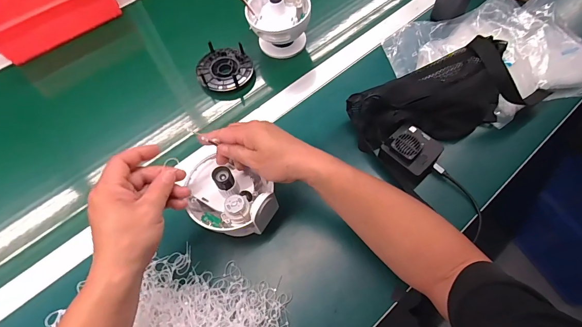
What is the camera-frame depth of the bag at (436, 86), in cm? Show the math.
Opposite edges: (346, 110), (550, 93)
Physical span across the line of sight ~ 34.2 cm
Span in pixels = sqrt((550 - 346)**2 + (110 - 93)**2) = 205 px
Focal length ~ 320 px
Depth = focal length * physical span / span in pixels = 320 * 34.2 / 205 = 53.4 cm
